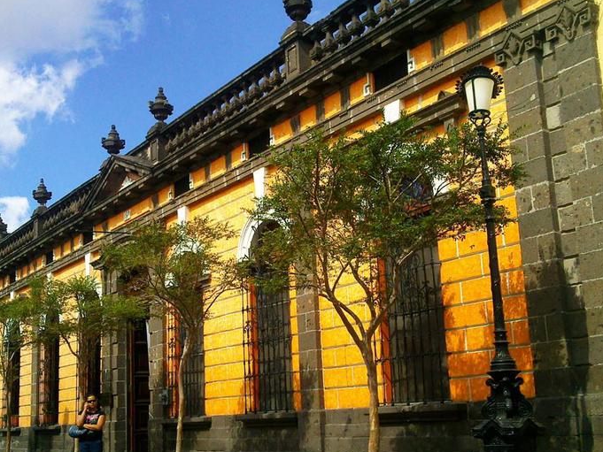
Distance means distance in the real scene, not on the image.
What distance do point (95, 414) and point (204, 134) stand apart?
21.3 ft

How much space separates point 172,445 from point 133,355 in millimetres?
3700

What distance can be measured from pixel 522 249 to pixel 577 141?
4.95 feet

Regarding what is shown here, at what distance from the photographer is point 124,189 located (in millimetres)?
20256

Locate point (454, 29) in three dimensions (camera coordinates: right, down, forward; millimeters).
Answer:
(2260, -2902, 12110)

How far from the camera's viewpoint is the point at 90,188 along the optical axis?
23.1 metres

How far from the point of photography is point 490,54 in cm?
1145

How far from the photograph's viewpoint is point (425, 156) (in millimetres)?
9153

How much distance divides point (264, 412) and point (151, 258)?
381 centimetres

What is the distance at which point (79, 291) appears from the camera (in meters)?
17.5

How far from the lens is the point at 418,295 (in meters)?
12.2

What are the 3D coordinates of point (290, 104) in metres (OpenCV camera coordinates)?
(-0.20, -2.24, 15.07)

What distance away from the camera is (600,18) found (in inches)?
403

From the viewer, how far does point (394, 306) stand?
1271 centimetres

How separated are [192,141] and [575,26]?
983 centimetres

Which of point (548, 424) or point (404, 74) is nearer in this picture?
point (548, 424)

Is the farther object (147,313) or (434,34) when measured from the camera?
(147,313)

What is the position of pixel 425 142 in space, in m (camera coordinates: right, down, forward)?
(1.47, -0.99, 9.70)

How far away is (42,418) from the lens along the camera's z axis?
982 inches

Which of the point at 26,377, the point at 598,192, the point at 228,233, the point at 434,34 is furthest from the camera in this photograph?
the point at 26,377

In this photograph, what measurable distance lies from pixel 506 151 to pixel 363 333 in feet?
9.18

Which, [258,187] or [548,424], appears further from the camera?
[258,187]

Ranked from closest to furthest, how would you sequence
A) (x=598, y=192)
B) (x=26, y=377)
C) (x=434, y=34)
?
(x=598, y=192), (x=434, y=34), (x=26, y=377)
